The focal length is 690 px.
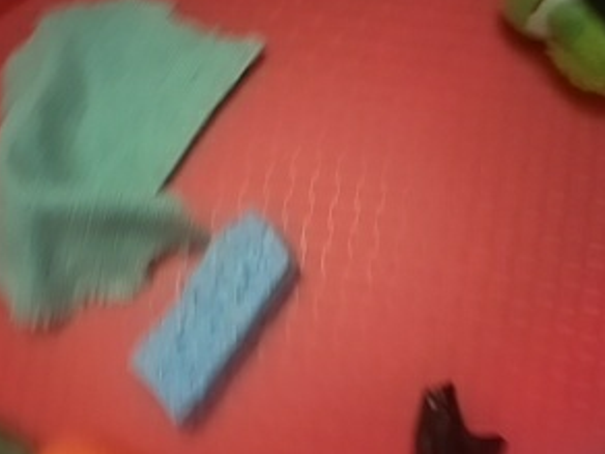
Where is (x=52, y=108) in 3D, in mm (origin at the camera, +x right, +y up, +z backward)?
(-88, 42, -242)

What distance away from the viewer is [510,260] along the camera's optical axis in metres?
0.245

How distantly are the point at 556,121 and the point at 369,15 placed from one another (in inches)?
3.17

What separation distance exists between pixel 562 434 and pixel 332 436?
0.079 meters

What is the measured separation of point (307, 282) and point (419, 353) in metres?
0.047

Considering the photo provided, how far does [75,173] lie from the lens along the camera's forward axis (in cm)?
24.7

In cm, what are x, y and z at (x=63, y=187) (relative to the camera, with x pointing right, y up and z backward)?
(-8.2, 1.4, -23.3)

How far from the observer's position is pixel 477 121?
0.257 metres

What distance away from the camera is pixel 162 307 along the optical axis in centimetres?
24.4

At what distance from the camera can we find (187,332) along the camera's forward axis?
221 millimetres

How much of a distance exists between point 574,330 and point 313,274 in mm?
94

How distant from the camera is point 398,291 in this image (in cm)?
24.3

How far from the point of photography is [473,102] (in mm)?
259

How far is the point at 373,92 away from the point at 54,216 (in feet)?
0.406

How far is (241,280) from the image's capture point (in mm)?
224

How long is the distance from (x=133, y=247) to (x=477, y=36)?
15.1cm

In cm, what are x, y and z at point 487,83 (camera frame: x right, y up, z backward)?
(6.9, 5.4, -26.0)

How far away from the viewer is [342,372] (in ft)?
0.778
